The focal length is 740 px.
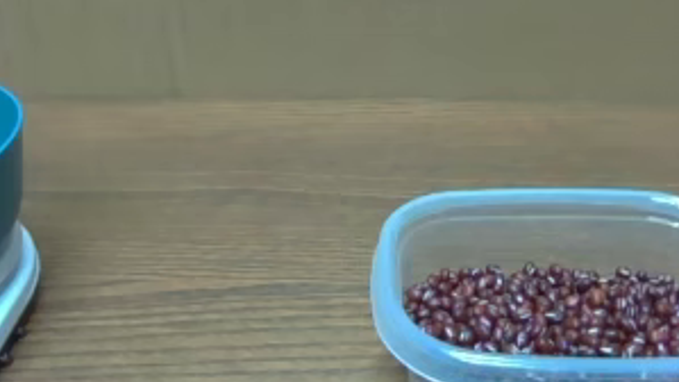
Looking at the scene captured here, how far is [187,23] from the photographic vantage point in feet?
1.982

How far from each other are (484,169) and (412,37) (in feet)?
0.467

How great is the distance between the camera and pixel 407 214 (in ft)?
1.086

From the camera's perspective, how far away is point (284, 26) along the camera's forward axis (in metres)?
0.600

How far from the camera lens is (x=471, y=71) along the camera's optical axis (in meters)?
0.610

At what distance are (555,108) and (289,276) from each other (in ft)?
0.985

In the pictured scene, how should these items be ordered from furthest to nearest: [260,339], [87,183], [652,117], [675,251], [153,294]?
[652,117], [87,183], [153,294], [260,339], [675,251]

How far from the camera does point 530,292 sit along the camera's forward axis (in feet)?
1.103

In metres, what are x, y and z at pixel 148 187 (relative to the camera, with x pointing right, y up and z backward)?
(-0.131, 0.003, -0.509)

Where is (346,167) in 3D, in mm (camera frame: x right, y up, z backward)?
(5, 18, -524)

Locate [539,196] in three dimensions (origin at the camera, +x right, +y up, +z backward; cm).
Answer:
(9.3, -0.2, -34.7)

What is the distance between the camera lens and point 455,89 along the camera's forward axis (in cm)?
62.0

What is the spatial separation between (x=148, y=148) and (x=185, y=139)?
2.9 cm

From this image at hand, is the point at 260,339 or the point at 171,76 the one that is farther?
the point at 171,76

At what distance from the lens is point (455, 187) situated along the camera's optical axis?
0.499 meters

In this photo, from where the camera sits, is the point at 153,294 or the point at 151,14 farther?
the point at 151,14

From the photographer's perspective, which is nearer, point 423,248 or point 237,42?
point 423,248

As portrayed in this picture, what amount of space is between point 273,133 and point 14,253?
23.9 cm

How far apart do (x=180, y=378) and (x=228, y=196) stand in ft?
0.537

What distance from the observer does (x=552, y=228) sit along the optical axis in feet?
1.141

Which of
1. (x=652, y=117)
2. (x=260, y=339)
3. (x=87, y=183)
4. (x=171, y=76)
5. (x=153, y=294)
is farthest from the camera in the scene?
(x=171, y=76)

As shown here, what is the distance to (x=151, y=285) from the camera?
41.6 centimetres

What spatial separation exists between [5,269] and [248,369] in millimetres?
130
